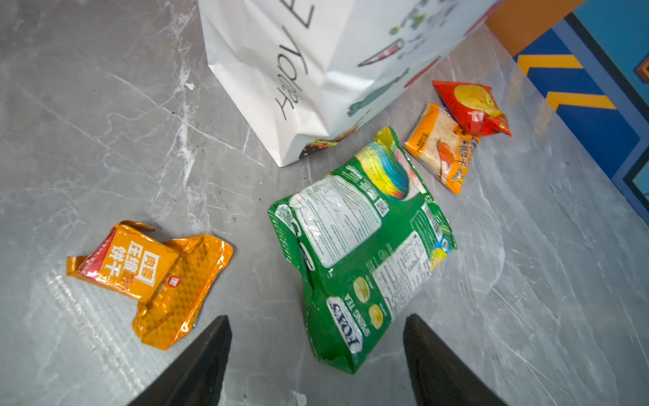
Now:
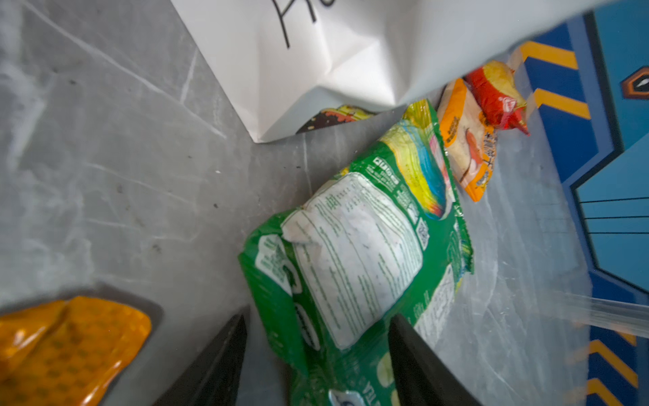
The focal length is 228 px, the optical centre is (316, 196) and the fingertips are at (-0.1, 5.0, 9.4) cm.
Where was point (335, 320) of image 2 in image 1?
[320, 249]
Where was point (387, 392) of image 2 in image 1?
[365, 306]
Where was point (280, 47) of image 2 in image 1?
[283, 120]
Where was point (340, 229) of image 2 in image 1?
[319, 200]
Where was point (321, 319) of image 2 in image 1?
[312, 249]
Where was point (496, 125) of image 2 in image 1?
[473, 133]
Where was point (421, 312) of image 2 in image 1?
[385, 257]
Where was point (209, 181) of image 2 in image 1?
[256, 188]
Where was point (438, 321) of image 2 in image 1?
[409, 271]
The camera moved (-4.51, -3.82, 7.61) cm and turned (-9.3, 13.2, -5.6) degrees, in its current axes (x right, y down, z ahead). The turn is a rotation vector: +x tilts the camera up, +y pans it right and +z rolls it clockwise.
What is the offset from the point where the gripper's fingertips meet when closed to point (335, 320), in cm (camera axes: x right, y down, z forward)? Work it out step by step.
Same point in image 1: (320, 249)
Lens distortion: small
With the camera's turn undone = (320, 249) rotated by (9.3, -13.2, 5.6) degrees = (264, 209)
Parallax in y = 209 − 320 = -111 px
Pixels from centre = 209 − 196 = 13 px
Depth = (focal length × move down − pixels from centre × move ahead) / parallax = (228 × (-3.82) − 13 × 7.61) / (-111) = (-870.96 − 98.93) / (-111) = -969.89 / (-111) = 8.7 cm
Right of the camera ≈ 0.7 cm
Down from the camera ≈ 4.5 cm
From the fingertips = (right, down, depth) − fingertips = (0.7, 4.5, 8.7) − (-0.1, 5.0, 9.4) = (0.8, -0.5, -0.7) cm
Between the fingers? yes
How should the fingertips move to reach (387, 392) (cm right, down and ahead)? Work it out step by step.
Same point in image 1: (365, 306)
Lens distortion: small
With the camera's turn undone = (365, 306) rotated by (9.3, -13.2, 5.6) degrees = (302, 263)
Parallax in y = 263 − 392 = -129 px
Pixels from centre = 263 − 196 = 67 px
Depth = (focal length × move down − pixels from centre × move ahead) / parallax = (228 × (-3.82) − 67 × 7.61) / (-129) = (-870.96 − 509.87) / (-129) = -1380.83 / (-129) = 10.7 cm
Right of the camera ≈ 3.4 cm
Down from the camera ≈ 8.6 cm
From the fingertips = (right, down, depth) − fingertips = (3.4, 8.6, 10.7) − (-0.1, 5.0, 9.4) = (3.5, 3.6, 1.3) cm
Between the fingers? no
